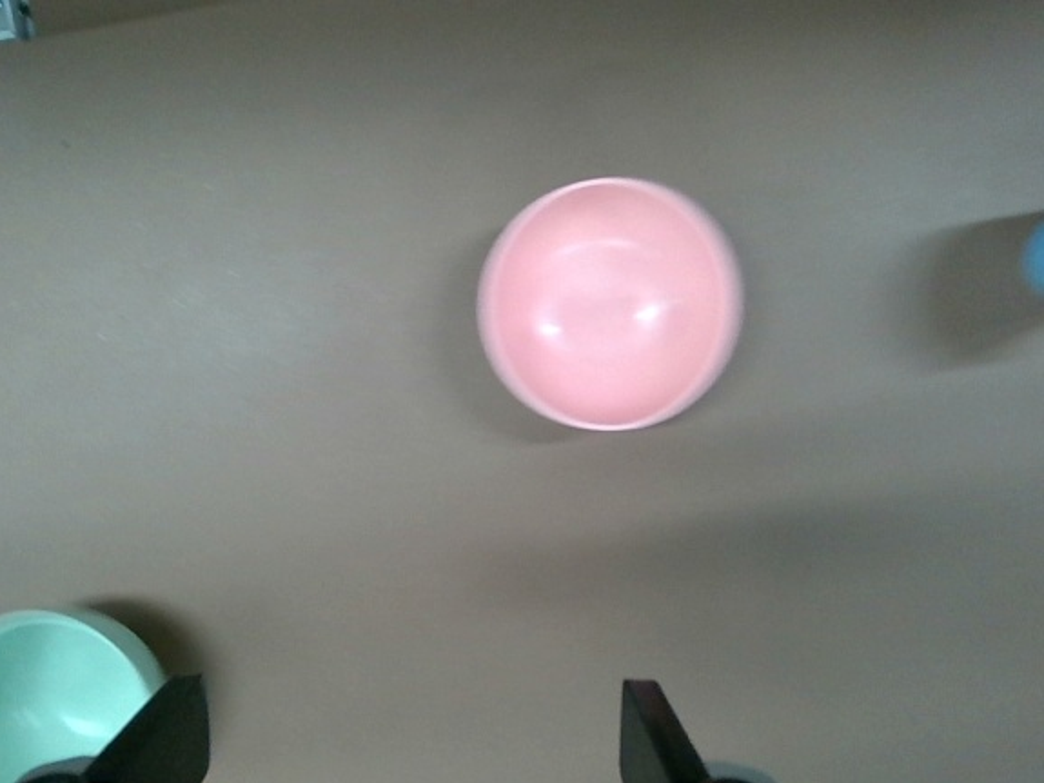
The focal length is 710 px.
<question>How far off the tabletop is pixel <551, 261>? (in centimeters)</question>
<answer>approximately 2.4 cm</answer>
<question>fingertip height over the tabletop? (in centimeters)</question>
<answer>approximately 29.0 cm</answer>
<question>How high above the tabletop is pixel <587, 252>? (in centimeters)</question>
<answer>approximately 2.0 cm</answer>
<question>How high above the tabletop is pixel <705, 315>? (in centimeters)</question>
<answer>approximately 3.7 cm</answer>
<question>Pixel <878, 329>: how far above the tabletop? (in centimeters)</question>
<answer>approximately 0.0 cm</answer>
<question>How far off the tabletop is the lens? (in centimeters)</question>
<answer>approximately 44.4 cm</answer>
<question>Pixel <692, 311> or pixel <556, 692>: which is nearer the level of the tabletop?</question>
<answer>pixel <556, 692></answer>
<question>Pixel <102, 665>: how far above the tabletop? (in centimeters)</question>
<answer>approximately 1.6 cm</answer>
